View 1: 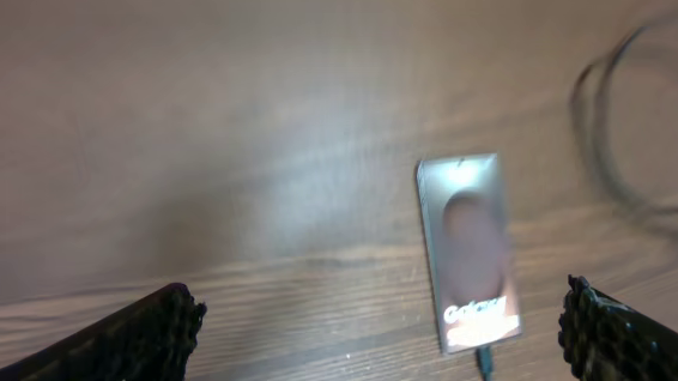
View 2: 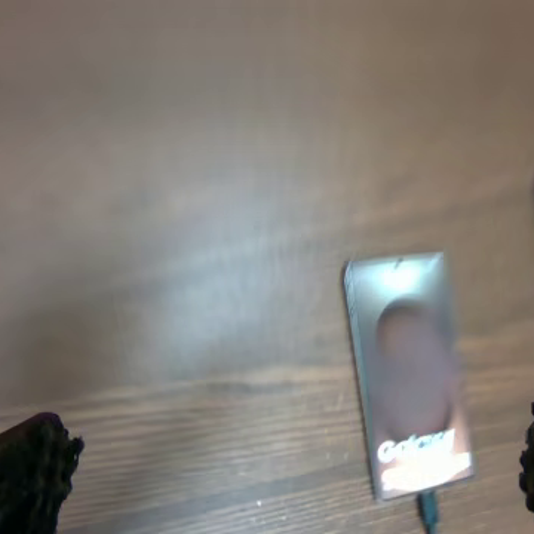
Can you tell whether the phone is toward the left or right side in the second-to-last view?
right
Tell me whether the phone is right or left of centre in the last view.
right
